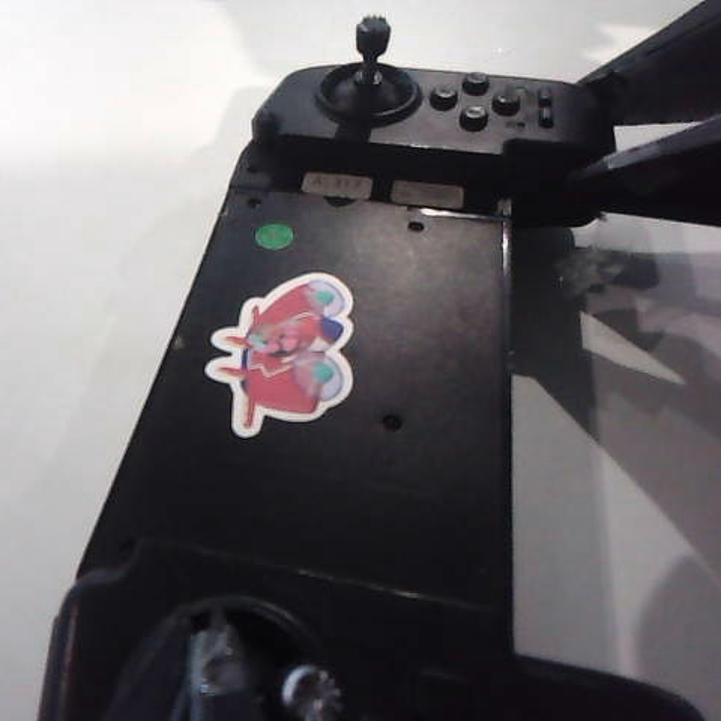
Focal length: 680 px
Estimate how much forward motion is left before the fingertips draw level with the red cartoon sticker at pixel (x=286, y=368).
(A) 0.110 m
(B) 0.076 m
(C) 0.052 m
B
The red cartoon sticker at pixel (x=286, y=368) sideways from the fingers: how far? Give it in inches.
0.5 in to the right
